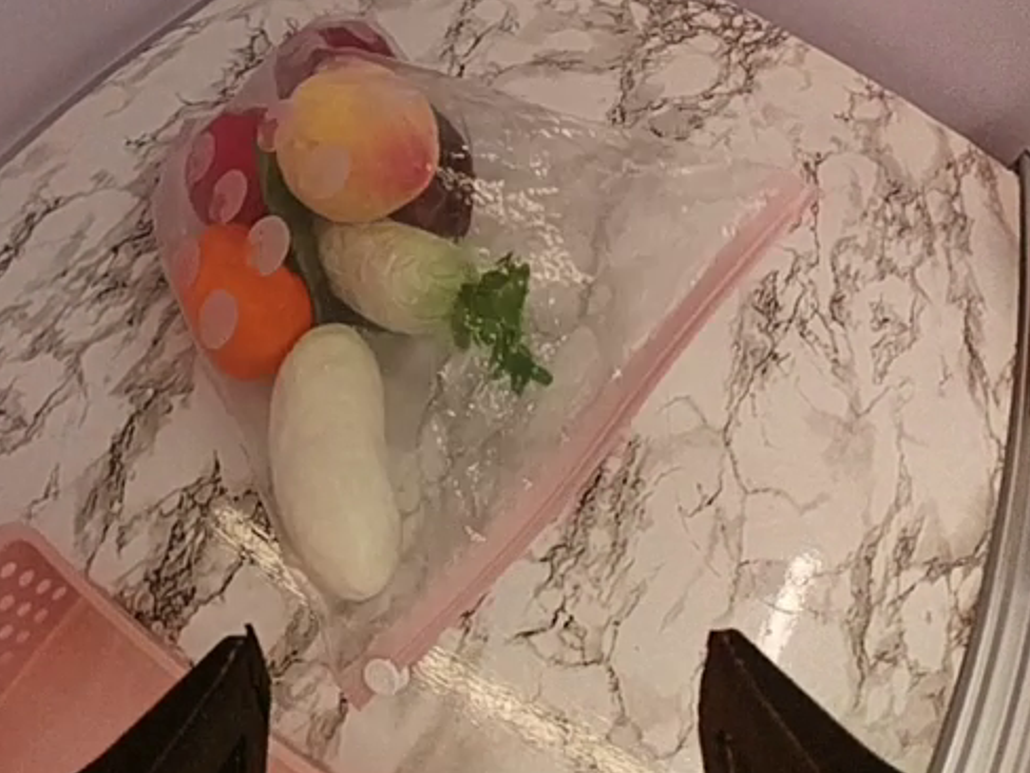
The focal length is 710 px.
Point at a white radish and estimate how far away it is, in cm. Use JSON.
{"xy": [328, 442], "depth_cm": 28.5}
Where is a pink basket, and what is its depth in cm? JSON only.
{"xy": [43, 670], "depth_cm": 26.9}
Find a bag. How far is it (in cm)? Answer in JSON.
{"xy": [442, 279], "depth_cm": 32.4}
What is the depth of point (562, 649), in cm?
31.1
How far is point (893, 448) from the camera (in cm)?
38.4
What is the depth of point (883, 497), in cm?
36.7
